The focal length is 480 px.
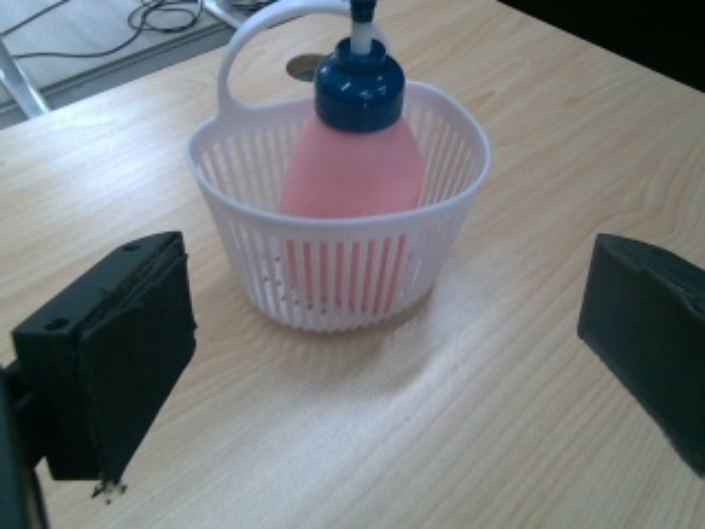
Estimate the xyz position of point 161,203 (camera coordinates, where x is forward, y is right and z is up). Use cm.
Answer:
(33.0, -13.1, 4.2)

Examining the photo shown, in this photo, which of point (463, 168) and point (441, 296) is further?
point (441, 296)

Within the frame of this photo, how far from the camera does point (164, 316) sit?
8.7cm

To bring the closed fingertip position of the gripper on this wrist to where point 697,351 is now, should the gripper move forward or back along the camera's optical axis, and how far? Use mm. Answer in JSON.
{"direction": "back", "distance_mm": 40}

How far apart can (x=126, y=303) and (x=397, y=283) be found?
17.3 cm

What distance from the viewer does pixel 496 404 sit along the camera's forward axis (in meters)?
0.25

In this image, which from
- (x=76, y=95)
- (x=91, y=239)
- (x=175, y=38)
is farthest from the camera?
(x=175, y=38)

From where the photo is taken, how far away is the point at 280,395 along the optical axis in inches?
9.74

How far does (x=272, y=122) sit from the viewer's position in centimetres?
24.9

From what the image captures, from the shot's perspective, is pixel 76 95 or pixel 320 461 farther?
pixel 76 95

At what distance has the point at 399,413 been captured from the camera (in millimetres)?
243

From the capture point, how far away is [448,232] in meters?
0.23

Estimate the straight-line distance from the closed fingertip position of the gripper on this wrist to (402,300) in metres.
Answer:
0.15

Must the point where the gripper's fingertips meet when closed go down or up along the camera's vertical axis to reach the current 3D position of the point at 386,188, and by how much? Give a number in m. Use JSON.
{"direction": "up", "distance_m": 0.035}

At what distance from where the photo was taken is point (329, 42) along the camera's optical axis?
1.544ft

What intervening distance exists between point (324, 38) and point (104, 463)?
47.9cm

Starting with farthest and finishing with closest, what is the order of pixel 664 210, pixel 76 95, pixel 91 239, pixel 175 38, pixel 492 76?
pixel 175 38
pixel 76 95
pixel 492 76
pixel 664 210
pixel 91 239

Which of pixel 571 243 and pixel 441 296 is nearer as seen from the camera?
pixel 441 296

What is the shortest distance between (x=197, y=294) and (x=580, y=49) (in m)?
0.44

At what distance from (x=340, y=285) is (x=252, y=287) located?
0.05m

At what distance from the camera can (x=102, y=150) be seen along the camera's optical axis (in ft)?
1.19

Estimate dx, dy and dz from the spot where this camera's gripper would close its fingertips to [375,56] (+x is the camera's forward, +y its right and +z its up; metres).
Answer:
(0.074, -0.002, 0.083)

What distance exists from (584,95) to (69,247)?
1.410ft

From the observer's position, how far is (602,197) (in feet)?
1.13

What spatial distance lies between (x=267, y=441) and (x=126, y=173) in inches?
8.98

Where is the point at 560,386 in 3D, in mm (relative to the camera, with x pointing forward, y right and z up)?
(254, 111, -65)

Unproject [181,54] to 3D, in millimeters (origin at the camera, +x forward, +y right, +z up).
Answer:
(1658, -592, 731)
